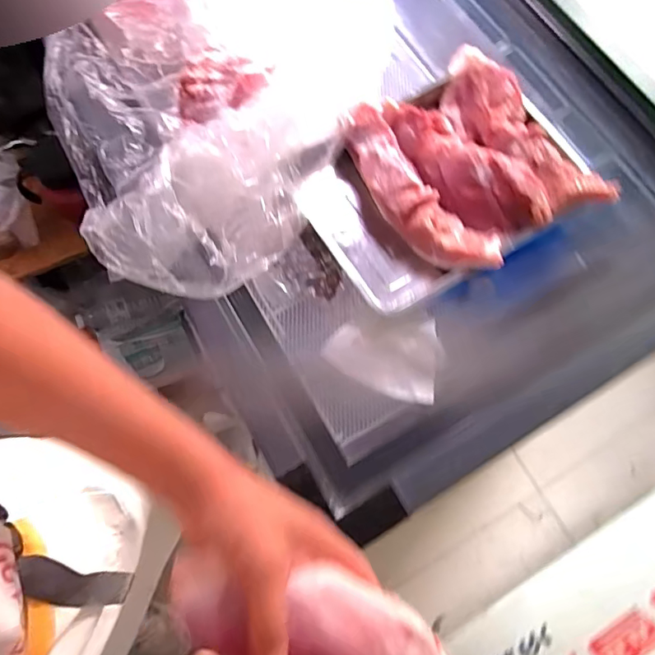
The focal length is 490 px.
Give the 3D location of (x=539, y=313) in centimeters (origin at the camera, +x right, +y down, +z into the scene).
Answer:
(31.0, -2.1, 71.3)

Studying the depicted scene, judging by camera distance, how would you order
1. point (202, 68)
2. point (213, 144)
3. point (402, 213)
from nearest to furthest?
point (213, 144), point (402, 213), point (202, 68)

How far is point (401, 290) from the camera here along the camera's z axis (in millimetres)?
664

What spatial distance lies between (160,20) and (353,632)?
92.7 centimetres

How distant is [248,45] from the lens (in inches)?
33.41

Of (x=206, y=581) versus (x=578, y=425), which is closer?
(x=206, y=581)

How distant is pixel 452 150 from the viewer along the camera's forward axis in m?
0.693

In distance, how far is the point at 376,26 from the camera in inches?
32.09

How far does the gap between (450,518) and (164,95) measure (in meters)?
1.293

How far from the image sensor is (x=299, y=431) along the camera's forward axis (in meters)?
0.587

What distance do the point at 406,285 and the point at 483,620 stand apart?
103.6cm

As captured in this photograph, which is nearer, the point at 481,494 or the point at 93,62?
the point at 93,62

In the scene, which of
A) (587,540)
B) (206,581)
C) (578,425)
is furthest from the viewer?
(578,425)

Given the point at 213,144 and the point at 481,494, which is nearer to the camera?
the point at 213,144

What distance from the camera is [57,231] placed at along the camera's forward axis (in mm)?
1024

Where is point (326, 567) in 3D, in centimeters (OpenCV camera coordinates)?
(-0.1, 17.1, 34.8)

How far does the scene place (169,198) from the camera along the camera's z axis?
0.526 meters

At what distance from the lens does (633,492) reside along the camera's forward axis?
138.8 centimetres

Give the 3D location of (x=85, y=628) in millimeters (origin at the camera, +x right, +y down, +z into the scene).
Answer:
(-240, 298, 483)

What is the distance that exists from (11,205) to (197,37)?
571mm

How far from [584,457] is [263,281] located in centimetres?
111.9

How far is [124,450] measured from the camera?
0.325m

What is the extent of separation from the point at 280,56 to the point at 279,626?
2.870 feet
